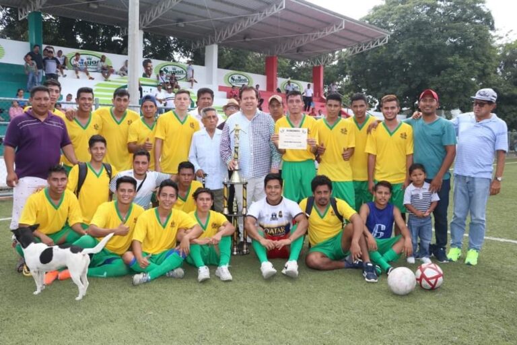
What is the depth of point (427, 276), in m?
3.846
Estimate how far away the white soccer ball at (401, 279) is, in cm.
369.7
